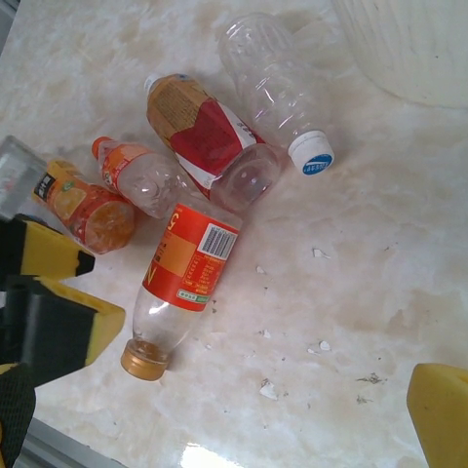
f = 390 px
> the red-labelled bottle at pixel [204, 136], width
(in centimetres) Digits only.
6.1
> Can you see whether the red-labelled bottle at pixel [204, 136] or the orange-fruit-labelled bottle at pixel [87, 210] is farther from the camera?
orange-fruit-labelled bottle
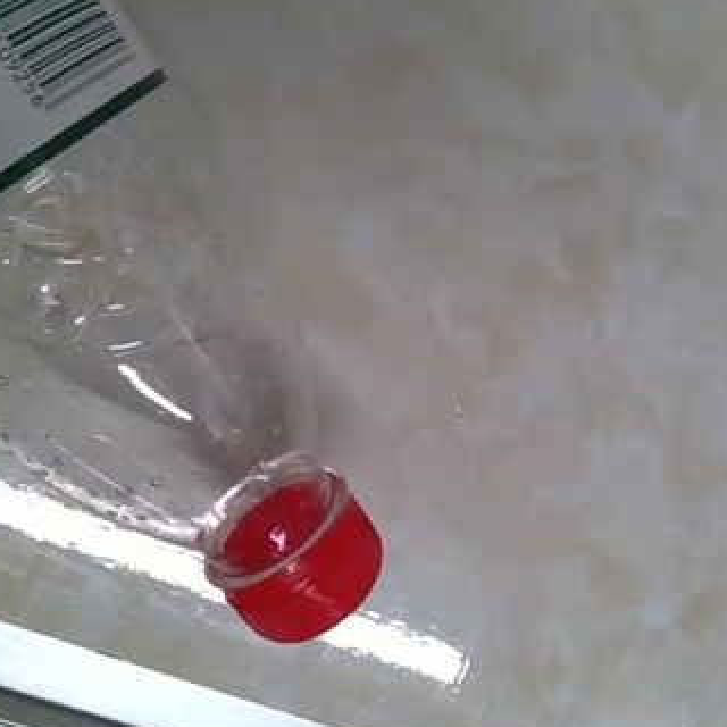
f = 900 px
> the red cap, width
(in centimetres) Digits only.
3.0
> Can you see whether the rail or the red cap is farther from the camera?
rail
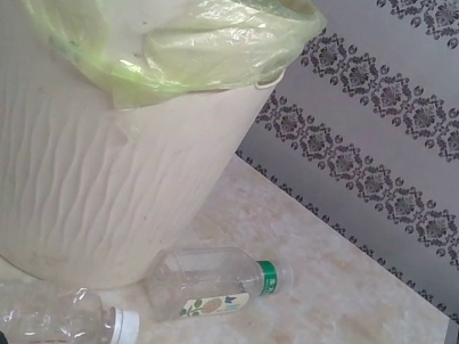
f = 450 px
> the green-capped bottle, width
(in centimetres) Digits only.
6.5
